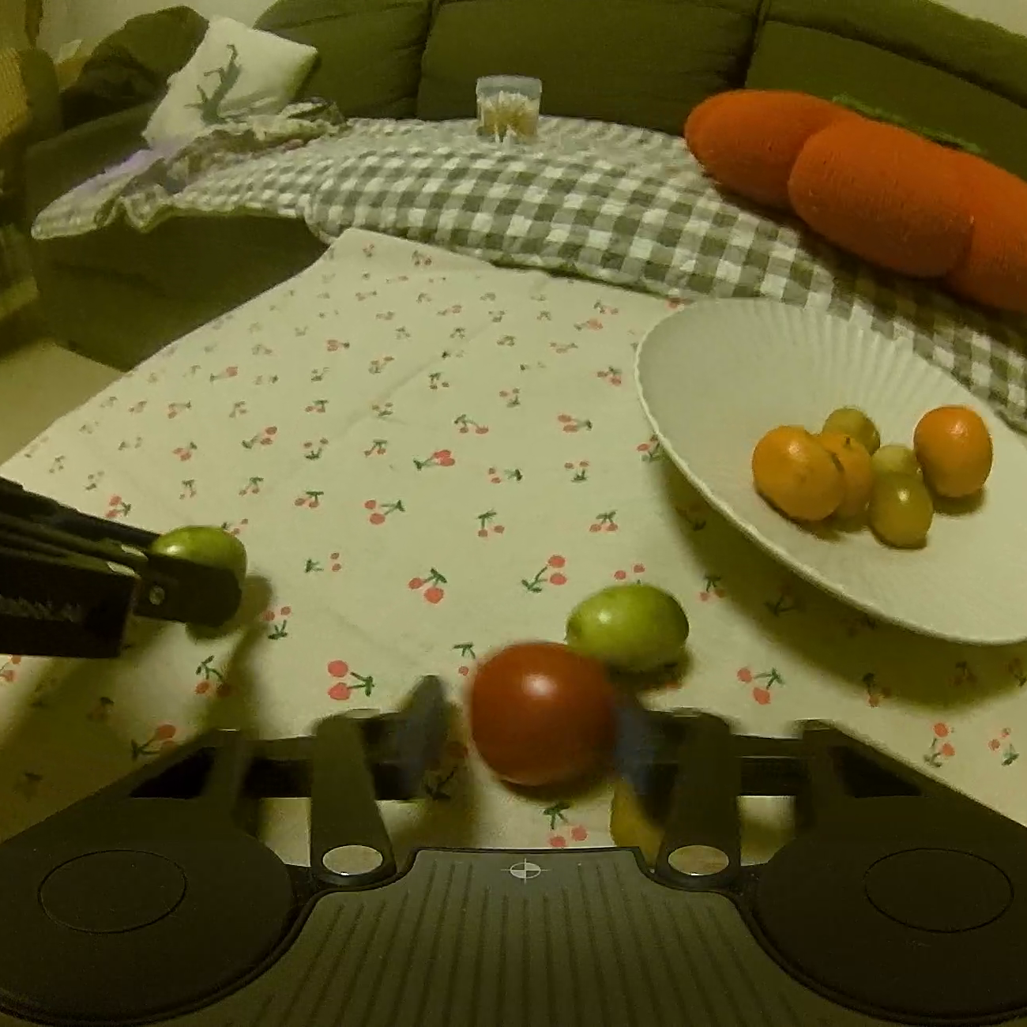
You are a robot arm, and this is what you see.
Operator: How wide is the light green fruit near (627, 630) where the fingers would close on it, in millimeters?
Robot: 34
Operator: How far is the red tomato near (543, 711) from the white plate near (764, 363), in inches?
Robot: 8.7
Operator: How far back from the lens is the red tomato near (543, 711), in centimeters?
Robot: 11.4
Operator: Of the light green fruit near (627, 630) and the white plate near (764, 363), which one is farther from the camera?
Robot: white plate
